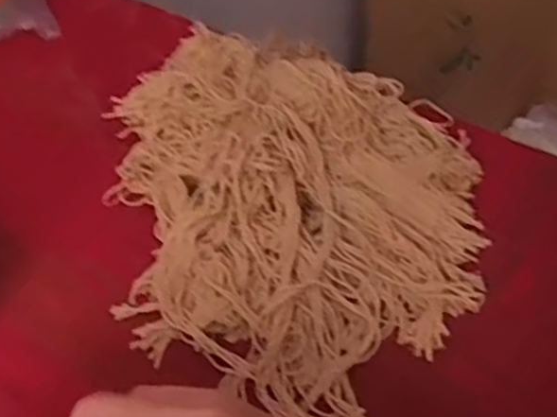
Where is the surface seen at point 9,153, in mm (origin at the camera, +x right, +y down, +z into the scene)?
(-241, -49, 644)

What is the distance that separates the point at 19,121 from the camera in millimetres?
678

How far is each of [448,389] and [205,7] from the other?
59.2 cm

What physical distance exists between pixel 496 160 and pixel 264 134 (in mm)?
211

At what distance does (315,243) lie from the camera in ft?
1.670

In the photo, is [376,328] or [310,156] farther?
[310,156]

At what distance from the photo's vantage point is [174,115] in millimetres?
547

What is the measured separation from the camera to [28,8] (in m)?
0.785

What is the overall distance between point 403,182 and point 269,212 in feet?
0.359

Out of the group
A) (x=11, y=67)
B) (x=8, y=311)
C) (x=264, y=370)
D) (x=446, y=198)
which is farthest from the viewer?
(x=11, y=67)

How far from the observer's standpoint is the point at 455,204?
55.2 centimetres

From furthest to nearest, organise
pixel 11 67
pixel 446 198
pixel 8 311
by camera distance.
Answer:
pixel 11 67 > pixel 446 198 > pixel 8 311

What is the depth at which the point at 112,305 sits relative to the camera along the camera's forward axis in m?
0.507

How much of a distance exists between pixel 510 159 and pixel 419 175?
0.328 feet

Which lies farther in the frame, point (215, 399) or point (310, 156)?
point (310, 156)

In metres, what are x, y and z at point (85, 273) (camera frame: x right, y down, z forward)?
(-0.144, 0.049, 0.531)

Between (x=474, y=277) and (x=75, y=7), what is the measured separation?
0.545m

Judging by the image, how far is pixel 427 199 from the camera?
54.5 cm

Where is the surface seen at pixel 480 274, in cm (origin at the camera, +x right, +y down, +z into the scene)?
(14.8, 4.9, 51.4)

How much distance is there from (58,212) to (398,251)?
27.7cm

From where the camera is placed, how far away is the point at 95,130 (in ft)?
2.104

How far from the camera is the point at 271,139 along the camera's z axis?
51.7 cm

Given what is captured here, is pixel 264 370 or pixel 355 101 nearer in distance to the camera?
pixel 264 370
